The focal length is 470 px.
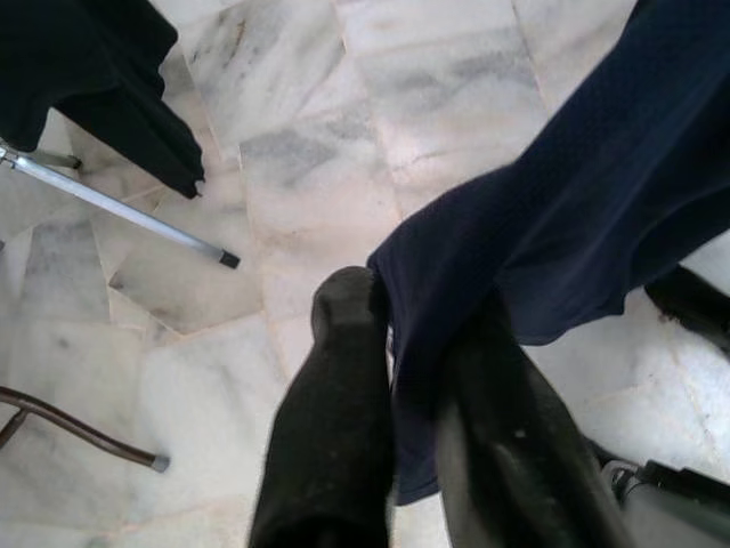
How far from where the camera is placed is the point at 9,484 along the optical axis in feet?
2.842

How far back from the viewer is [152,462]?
775 millimetres

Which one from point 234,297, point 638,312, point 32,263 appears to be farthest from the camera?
point 32,263

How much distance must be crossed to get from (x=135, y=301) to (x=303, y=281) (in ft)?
1.123

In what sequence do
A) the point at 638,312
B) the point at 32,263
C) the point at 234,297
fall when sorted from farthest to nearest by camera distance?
the point at 32,263, the point at 234,297, the point at 638,312

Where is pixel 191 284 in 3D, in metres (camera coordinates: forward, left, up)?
(0.857, 0.333, -0.022)

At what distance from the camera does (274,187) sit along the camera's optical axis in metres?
0.858

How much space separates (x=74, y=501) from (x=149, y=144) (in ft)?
2.161

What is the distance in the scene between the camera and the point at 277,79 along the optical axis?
0.902 meters

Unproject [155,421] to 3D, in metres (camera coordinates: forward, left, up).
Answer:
(0.821, 0.384, -0.265)

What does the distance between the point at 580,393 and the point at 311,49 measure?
0.772 meters

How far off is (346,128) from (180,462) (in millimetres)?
659

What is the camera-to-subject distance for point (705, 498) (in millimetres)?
305

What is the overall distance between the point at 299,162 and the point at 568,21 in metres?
0.527

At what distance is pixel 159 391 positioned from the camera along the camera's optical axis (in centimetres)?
83.1

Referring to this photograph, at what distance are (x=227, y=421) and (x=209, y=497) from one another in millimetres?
126

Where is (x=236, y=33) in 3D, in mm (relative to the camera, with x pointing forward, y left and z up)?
(947, 277, 492)

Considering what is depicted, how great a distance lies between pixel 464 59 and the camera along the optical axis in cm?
82.1

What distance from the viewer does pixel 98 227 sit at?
0.933 m

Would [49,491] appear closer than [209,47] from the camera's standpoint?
Yes

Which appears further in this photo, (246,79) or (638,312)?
(246,79)

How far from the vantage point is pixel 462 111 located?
2.640 ft

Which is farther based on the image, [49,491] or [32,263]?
[32,263]
